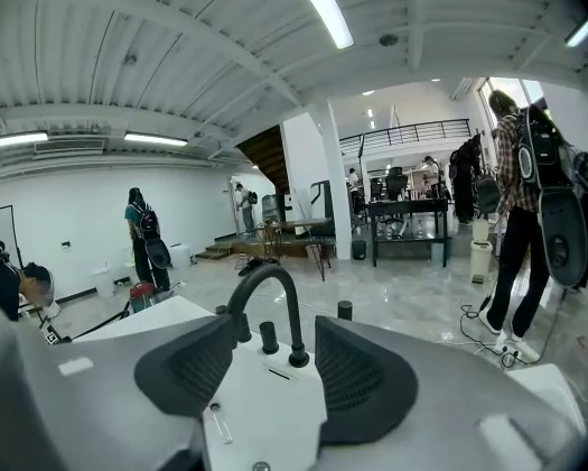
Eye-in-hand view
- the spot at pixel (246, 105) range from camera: 2.53 m
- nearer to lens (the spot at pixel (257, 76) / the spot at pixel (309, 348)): the spot at pixel (309, 348)
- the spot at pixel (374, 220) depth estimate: 2.26 m
